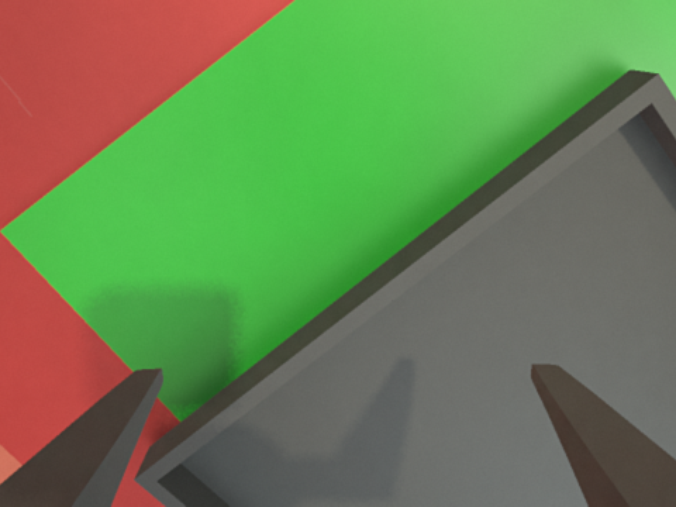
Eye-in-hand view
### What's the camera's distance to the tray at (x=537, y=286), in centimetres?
~23.8 centimeters

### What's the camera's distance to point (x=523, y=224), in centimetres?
~23.0 centimeters

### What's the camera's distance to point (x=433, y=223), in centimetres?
~23.3 centimeters

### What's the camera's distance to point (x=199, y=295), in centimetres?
~24.4 centimeters

